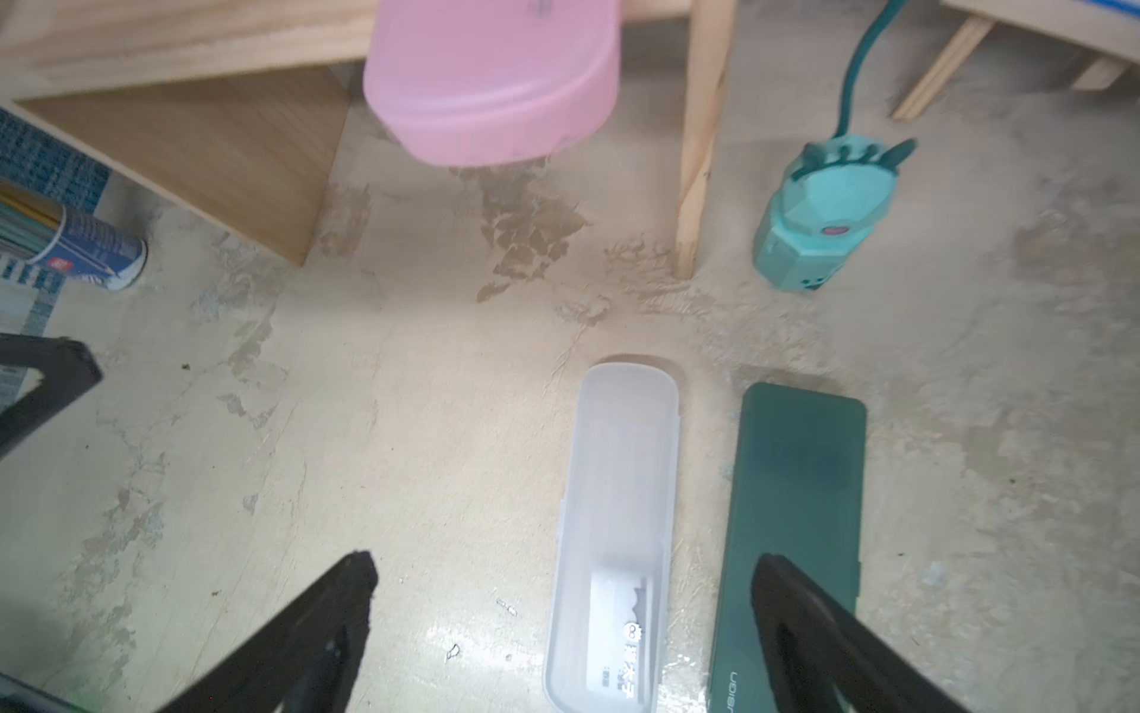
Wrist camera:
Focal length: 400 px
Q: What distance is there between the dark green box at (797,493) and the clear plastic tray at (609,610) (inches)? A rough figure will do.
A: 6 in.
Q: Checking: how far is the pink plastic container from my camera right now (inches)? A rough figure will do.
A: 4 in.
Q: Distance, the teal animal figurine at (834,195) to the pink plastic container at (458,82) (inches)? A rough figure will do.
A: 8 in.
